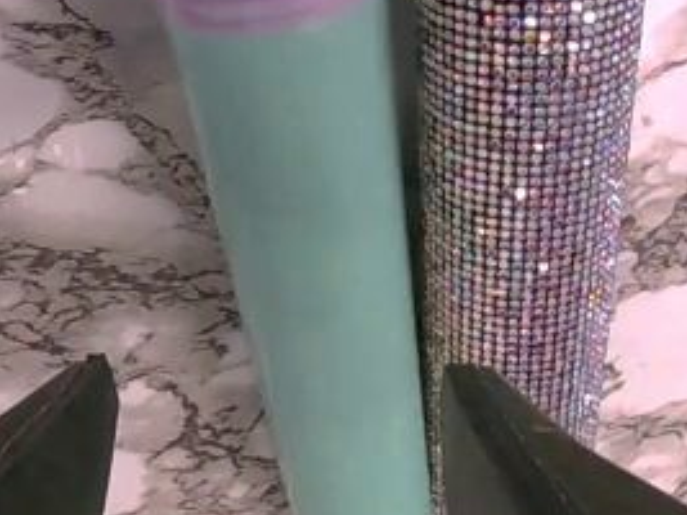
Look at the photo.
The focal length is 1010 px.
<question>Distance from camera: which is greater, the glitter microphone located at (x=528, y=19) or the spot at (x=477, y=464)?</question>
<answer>The glitter microphone located at (x=528, y=19).</answer>
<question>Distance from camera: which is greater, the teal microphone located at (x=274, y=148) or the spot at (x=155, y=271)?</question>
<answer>The spot at (x=155, y=271).</answer>
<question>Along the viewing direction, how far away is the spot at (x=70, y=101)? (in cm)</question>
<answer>17.9 cm.</answer>
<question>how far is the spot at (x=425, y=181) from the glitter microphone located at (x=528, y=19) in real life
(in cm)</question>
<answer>3.9 cm.</answer>
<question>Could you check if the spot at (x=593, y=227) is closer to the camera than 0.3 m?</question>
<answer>Yes.</answer>
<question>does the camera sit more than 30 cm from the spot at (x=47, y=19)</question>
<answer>No.</answer>
